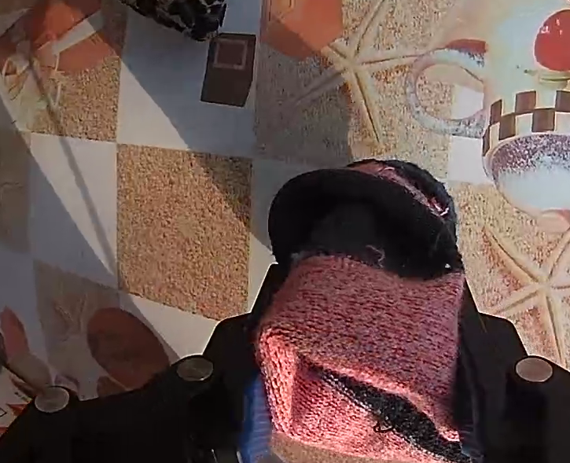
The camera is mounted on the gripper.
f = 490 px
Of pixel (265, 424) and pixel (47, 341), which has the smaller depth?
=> Pixel (265, 424)
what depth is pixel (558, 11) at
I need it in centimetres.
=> 11.3 cm
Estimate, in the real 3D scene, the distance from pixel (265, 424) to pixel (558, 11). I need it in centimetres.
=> 13.1 cm
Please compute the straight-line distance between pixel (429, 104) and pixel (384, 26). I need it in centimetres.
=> 2.8 cm
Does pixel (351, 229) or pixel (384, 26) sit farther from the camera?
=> Pixel (384, 26)
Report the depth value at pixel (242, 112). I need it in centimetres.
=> 16.3 cm
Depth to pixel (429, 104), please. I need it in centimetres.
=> 13.5 cm
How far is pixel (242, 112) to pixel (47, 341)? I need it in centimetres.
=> 17.6 cm
